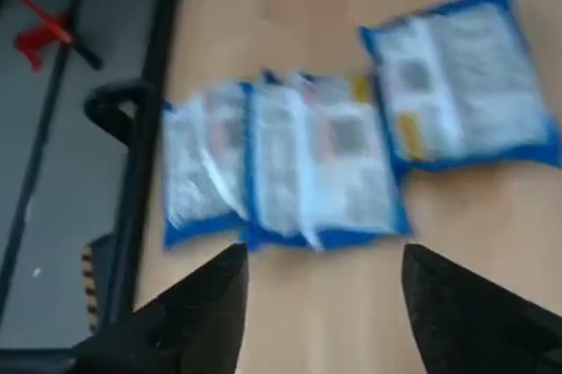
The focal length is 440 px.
Prompt: what in-plane offset gets the end effector aligned with the blue packet at (469, 117) in the wrist cam view
Use a full sentence.
Response: Aligning the claw with the blue packet at (469, 117) in the end effector's frame takes 11.0 cm right and 0.0 cm up.

Prompt: Range to the blue packet at (469, 117)? Use a full sentence.
Response: From the lens, the blue packet at (469, 117) is about 28.2 cm away.

